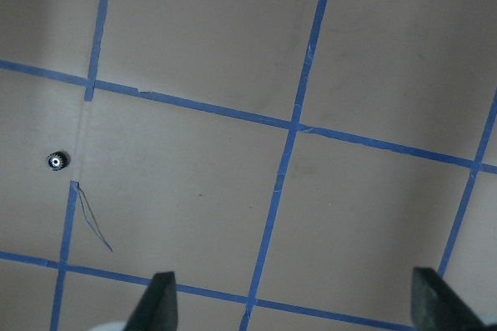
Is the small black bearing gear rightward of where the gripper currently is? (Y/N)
N.
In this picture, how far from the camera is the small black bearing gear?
0.462 m.
